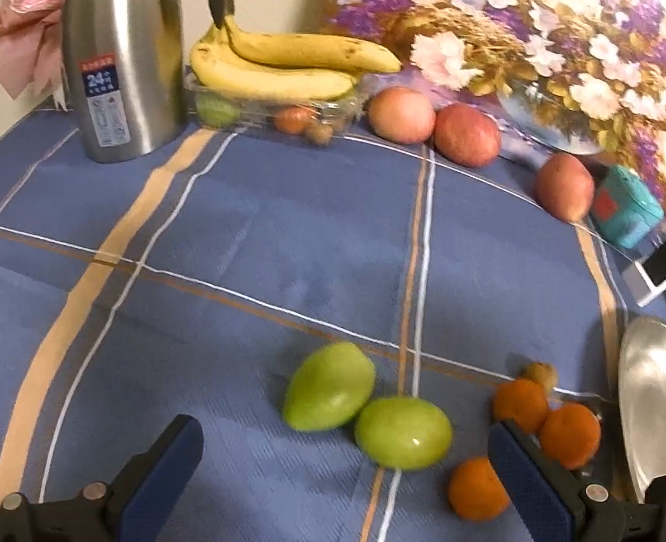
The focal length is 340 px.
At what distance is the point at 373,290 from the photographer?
236 millimetres

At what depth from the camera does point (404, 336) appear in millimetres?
218

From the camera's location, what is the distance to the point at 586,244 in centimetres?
32.3

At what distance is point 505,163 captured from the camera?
0.393 meters

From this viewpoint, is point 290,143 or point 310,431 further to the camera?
point 290,143

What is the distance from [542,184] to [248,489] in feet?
1.322

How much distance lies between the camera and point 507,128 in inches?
14.79

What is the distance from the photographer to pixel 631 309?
0.909 ft

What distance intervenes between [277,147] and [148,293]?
190 mm

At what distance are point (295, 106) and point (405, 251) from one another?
0.179 meters

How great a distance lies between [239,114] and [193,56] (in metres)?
0.085

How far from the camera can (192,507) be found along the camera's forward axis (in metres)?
0.136

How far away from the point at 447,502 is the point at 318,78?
14.05 inches

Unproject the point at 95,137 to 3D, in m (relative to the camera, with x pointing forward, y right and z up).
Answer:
(0.266, -0.237, 0.143)

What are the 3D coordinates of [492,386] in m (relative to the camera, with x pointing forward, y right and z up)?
(0.204, 0.108, -0.075)

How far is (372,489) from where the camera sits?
0.157 metres

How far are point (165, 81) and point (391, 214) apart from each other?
257 millimetres

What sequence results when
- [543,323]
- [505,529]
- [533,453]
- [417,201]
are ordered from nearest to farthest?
[533,453], [505,529], [543,323], [417,201]

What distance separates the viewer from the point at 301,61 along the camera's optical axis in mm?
308

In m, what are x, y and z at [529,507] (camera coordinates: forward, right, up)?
(0.064, 0.053, -0.061)

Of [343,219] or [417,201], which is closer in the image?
[343,219]

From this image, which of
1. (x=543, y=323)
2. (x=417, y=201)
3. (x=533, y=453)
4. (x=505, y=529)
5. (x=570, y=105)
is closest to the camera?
(x=533, y=453)

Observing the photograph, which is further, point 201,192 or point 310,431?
point 201,192
